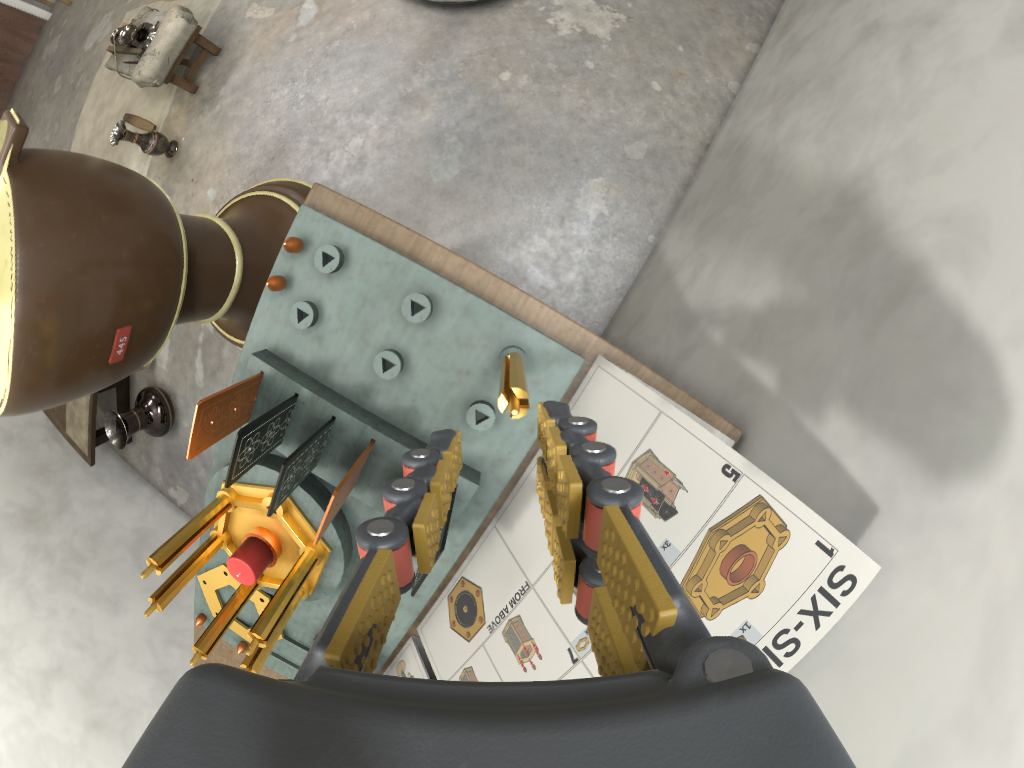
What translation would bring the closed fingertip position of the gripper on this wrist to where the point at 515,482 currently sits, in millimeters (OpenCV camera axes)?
(9, 69, 260)

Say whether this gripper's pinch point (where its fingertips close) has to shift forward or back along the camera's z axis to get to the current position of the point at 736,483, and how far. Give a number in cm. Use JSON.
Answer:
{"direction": "forward", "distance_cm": 8.4}

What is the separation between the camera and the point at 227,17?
2.900ft

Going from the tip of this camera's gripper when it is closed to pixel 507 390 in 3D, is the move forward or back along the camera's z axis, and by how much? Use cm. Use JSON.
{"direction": "forward", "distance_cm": 9.6}

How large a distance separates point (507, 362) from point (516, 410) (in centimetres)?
12.6

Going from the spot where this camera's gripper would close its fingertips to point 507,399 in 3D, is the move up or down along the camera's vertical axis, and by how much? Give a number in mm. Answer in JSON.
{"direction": "up", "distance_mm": 25}

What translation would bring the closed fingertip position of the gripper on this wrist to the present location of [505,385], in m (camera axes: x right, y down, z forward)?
(0.001, -0.033, 0.099)

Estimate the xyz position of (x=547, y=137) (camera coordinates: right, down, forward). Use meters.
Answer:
(0.105, -0.726, 1.067)

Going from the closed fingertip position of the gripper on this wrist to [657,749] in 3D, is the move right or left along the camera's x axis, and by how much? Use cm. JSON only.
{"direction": "right", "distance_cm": 2.1}

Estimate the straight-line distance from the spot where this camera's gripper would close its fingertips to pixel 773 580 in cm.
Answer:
19.8

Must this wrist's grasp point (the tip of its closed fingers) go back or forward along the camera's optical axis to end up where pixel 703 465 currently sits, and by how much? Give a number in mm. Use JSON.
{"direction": "forward", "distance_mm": 108}

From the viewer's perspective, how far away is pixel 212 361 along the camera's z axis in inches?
48.02

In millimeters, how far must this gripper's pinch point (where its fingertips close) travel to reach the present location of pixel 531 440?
238

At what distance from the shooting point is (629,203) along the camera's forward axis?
111.5 cm

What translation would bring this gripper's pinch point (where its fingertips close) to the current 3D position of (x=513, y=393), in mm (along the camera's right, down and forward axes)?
(6, -28, 80)

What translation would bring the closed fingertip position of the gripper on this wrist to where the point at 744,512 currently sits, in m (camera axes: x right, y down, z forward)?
(0.161, 0.052, 0.073)

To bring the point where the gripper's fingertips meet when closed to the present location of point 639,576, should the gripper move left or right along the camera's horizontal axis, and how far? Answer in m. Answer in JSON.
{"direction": "right", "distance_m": 0.029}

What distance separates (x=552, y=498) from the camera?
148mm
